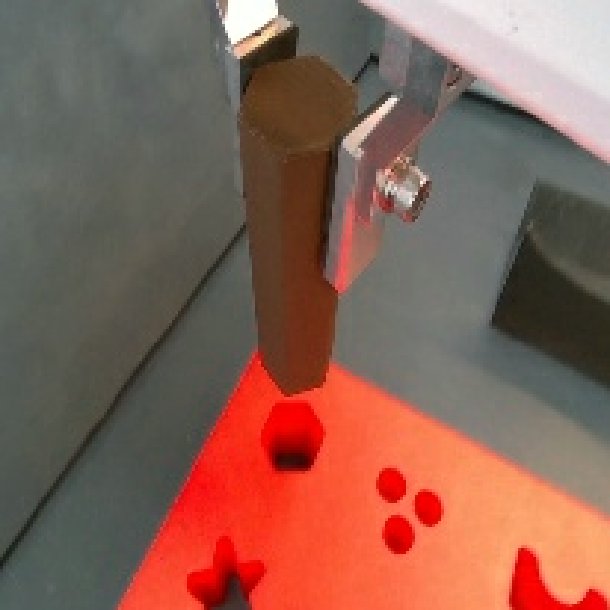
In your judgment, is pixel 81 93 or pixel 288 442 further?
pixel 81 93

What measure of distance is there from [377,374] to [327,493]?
11.1 centimetres

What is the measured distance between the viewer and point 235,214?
400 millimetres

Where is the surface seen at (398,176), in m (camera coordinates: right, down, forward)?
(0.022, -0.023, 0.113)

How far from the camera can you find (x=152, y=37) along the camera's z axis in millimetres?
360

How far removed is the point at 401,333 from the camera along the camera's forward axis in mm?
362

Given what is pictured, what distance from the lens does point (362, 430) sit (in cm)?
26.5

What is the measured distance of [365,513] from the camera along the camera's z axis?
24.1 cm

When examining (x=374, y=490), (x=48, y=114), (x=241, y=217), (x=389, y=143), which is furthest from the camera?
(x=241, y=217)

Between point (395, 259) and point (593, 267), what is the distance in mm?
157

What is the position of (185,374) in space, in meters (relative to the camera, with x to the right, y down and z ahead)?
(-0.089, 0.039, 0.337)

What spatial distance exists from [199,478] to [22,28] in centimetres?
25.3

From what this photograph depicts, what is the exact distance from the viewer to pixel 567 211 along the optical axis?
1.286 feet

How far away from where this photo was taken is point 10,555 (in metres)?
0.27

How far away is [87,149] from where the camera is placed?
31.9cm

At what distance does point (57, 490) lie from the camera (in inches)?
11.43

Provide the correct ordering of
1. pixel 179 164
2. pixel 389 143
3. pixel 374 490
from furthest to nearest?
pixel 179 164, pixel 374 490, pixel 389 143

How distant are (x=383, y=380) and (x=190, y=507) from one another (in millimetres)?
159

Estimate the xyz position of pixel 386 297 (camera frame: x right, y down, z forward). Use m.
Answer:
(0.065, -0.004, 0.379)

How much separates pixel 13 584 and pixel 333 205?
269 mm

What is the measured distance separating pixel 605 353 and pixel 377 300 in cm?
15.8

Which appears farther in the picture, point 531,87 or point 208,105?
point 208,105

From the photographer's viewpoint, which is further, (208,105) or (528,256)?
(208,105)
